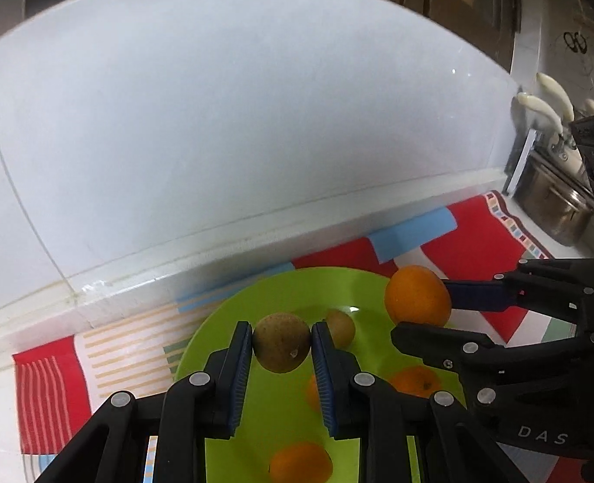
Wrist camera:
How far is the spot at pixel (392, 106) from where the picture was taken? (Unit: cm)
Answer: 20.7
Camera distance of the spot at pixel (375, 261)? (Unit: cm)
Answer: 25.6
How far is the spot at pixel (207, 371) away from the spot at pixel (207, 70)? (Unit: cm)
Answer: 15.3
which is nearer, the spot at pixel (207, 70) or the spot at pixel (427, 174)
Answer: spot at pixel (207, 70)
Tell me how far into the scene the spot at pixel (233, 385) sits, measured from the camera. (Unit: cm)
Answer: 7.1
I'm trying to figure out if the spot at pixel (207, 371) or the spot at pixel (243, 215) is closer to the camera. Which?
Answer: spot at pixel (207, 371)
